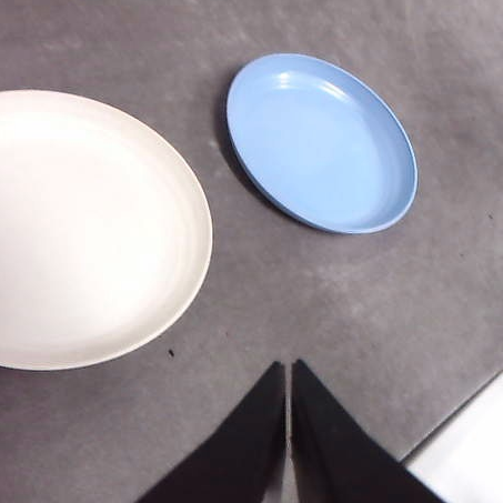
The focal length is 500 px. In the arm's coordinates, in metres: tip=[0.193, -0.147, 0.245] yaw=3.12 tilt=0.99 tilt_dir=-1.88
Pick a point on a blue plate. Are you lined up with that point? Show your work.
Blue plate: at (322, 141)
Spot straight below the gripper: (145, 498)
Gap right in the image ≈ 0.122 m
Gap up in the image ≈ 0.321 m
Image right, in the arm's axes = (cos(yaw), sin(yaw)) = (cos(3.12), sin(3.12)) = (-1.000, 0.022)
Image up, in the arm's axes = (-sin(yaw), cos(yaw)) = (-0.022, -1.000)
Move = gap right * image right + gap up * image up = 0.122 * (-1.000, 0.022) + 0.321 * (-0.022, -1.000) = (-0.129, -0.318) m
Goal = tip + move = (0.193, -0.147) + (-0.129, -0.318) = (0.064, -0.465) m
Distance to move = sqrt((-0.129)^2 + (-0.318)^2) = 0.343 m
Lined up (within 0.02 m)? 0.343 >= 0.02, so no
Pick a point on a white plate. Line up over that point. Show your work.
White plate: at (53, 225)
Spot straight below the gripper: (145, 498)
Gap right in the image ≈ -0.088 m
Gap up in the image ≈ 0.163 m
Image right, in the arm's axes = (cos(yaw), sin(yaw)) = (cos(3.12), sin(3.12)) = (-1.000, 0.022)
Image up, in the arm's axes = (-sin(yaw), cos(yaw)) = (-0.022, -1.000)
Move = gap right * image right + gap up * image up = -0.088 * (-1.000, 0.022) + 0.163 * (-0.022, -1.000) = (0.084, -0.165) m
Goal = tip + move = (0.193, -0.147) + (0.084, -0.165) = (0.277, -0.312) m
Distance to move = sqrt(0.084^2 + (-0.165)^2) = 0.185 m
Lined up before moving (within 0.02 m)? 0.185 >= 0.02, so no
